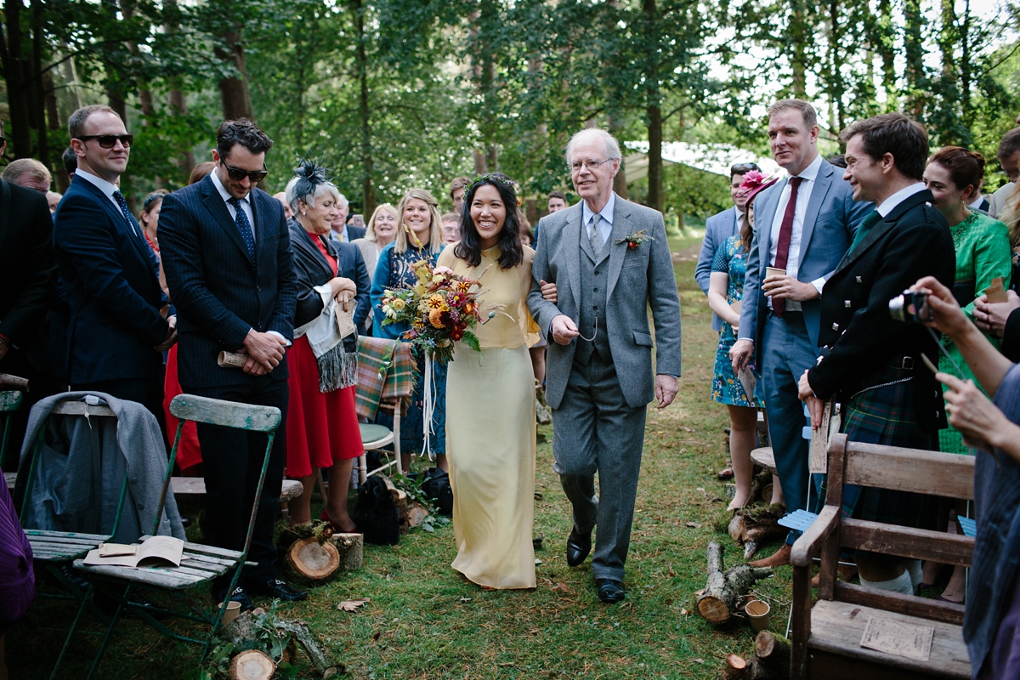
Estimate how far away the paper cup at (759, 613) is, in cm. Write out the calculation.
Edges: (757, 599), (757, 631)
True size ≈ 15.9 cm
Apparent size = 631 - 599 = 32 px
Focal length ≈ 730 px
Distance = focal length · true size / apparent size = 730 · 15.9 / 32 = 362.7 cm
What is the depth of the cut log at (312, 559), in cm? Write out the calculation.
Edges: (284, 559), (339, 559)
True size ≈ 33.2 cm
Apparent size = 339 - 284 = 55 px
Distance = focal length · true size / apparent size = 730 · 33.2 / 55 = 440.7 cm
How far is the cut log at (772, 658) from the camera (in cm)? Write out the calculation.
Edges: (774, 634), (774, 679)
True size ≈ 19.3 cm
Apparent size = 679 - 634 = 45 px
Distance = focal length · true size / apparent size = 730 · 19.3 / 45 = 313.1 cm
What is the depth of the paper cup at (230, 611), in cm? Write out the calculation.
Edges: (237, 600), (222, 625)
True size ≈ 14.2 cm
Apparent size = √((237 - 222)² + (625 - 600)²) = 29 px
Distance = focal length · true size / apparent size = 730 · 14.2 / 29 = 357.4 cm
